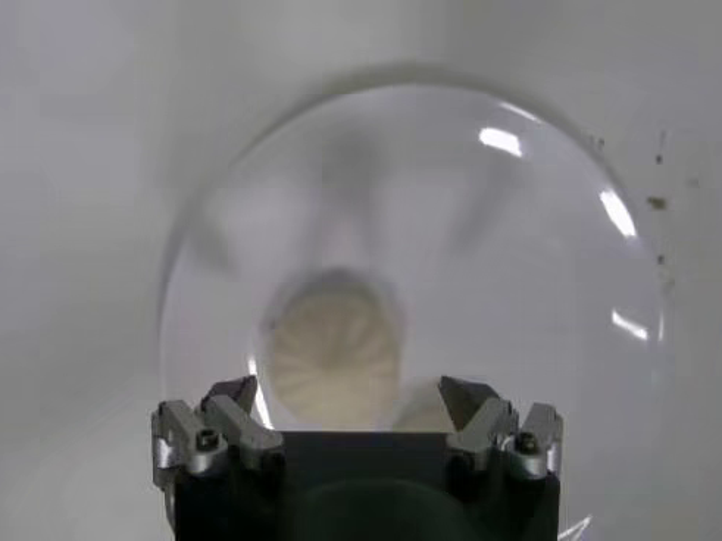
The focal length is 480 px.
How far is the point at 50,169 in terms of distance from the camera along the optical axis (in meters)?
0.275

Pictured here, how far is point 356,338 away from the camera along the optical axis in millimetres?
305

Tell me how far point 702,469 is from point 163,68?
45.2cm

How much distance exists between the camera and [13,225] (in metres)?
0.273

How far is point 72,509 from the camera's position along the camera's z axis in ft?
0.931

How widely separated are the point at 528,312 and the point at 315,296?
0.141m

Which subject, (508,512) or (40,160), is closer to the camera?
(508,512)

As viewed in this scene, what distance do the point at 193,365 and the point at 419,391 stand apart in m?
0.144

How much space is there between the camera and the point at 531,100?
32.3 cm

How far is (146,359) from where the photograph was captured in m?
0.288

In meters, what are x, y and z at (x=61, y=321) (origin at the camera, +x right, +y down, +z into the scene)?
(-0.183, 0.031, 0.280)

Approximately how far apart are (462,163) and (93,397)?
0.272 metres

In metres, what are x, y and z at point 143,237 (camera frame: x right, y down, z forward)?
(-0.133, -0.020, 0.285)

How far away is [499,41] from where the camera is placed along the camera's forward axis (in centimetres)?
31.8

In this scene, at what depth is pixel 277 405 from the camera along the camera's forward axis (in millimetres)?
297

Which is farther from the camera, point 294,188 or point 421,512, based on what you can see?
point 294,188

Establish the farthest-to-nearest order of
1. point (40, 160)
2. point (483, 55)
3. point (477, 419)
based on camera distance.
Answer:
point (483, 55) → point (40, 160) → point (477, 419)

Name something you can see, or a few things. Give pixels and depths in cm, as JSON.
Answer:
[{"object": "baozi", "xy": [333, 350], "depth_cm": 30.2}, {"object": "plate", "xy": [513, 265], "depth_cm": 32.1}]
